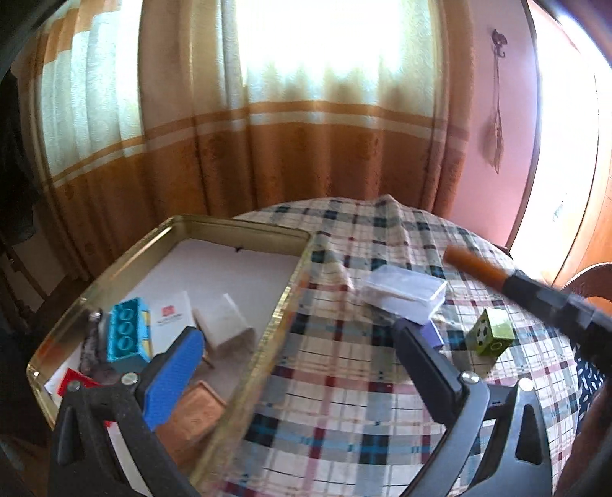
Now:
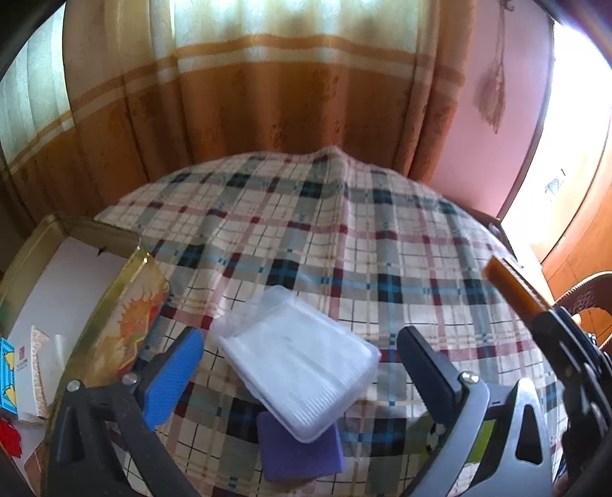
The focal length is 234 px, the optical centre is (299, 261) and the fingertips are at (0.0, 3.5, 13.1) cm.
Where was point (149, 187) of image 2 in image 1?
[256, 213]
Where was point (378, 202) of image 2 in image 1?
[421, 229]
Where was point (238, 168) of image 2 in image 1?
[326, 206]
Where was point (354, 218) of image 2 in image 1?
[409, 238]
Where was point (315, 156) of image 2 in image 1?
[376, 201]
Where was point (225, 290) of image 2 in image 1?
[347, 273]
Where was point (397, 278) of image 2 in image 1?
[440, 268]
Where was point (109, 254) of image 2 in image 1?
[251, 251]
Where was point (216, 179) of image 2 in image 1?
[314, 213]
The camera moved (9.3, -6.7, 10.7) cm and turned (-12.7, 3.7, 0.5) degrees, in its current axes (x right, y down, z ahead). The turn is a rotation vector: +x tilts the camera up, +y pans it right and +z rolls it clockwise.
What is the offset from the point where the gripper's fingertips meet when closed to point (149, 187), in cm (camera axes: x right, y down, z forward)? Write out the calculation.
Match in image 1: (256, 213)
Lens distortion: too large to triangulate
Estimated depth: about 24.0 cm
Right of the camera: about -18.9 cm
Down from the camera: about -9.3 cm
From the fingertips = (right, down, depth) - fingertips = (-18.9, -9.3, 24.0) - (0.0, 3.5, 13.1) = (-18.9, -12.8, 10.9) cm
Between the fingers? no
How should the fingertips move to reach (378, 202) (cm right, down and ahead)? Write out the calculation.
Match in image 1: (421, 229)
Lens distortion: too large to triangulate
Estimated depth: about 22.0 cm
Right of the camera: about 7.9 cm
Down from the camera: about -5.9 cm
From the fingertips = (right, down, depth) - fingertips = (7.9, -5.9, 22.0) - (0.0, 3.5, 13.1) = (7.9, -9.4, 8.9) cm
Between the fingers? no
